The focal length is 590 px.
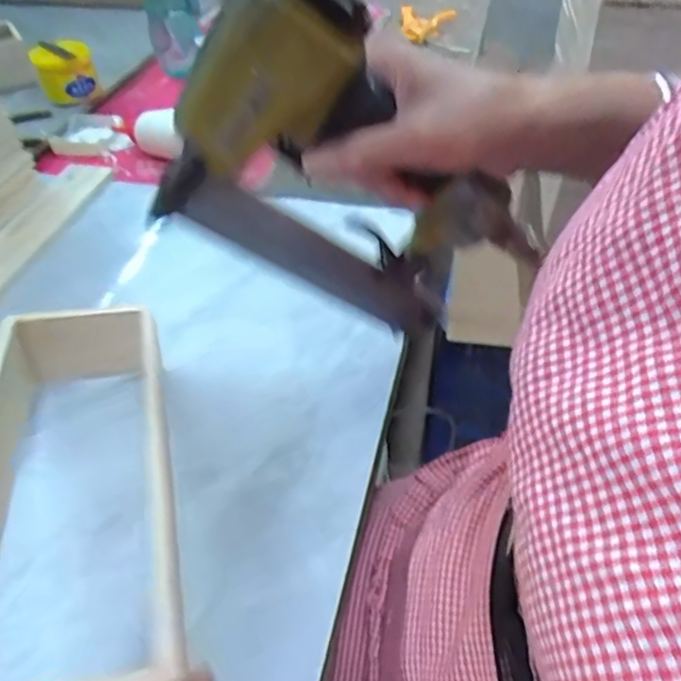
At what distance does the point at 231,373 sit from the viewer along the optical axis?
461mm

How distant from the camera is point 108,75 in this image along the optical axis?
1.320 meters

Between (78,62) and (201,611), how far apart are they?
762mm

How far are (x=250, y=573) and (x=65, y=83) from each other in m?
0.748

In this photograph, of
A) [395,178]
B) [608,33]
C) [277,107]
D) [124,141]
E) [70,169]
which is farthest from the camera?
[124,141]

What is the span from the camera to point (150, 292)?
0.547 m

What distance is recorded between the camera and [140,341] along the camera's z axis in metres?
0.429

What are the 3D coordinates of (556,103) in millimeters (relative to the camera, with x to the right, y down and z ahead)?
(112, -123, 306)

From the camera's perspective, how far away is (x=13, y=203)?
2.007ft

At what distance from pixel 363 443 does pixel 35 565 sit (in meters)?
0.218

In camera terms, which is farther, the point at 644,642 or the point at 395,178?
the point at 395,178

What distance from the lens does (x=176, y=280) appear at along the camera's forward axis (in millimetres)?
547

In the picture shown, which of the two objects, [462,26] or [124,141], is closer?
[124,141]

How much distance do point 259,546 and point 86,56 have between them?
76.7cm

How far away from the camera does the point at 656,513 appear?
0.468ft

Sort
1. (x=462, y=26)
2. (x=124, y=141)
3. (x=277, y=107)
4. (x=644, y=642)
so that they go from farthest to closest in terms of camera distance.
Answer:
(x=462, y=26) > (x=124, y=141) > (x=277, y=107) > (x=644, y=642)

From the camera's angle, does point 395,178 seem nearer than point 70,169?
Yes

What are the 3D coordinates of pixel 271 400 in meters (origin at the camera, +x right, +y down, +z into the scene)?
(-0.052, 0.045, 0.440)

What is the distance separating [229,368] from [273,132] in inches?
8.48

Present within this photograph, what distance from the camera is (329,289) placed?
1.347 feet

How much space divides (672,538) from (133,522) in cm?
32.4

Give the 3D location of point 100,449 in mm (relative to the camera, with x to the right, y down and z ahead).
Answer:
(-167, 76, 410)

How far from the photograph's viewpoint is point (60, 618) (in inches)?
13.19
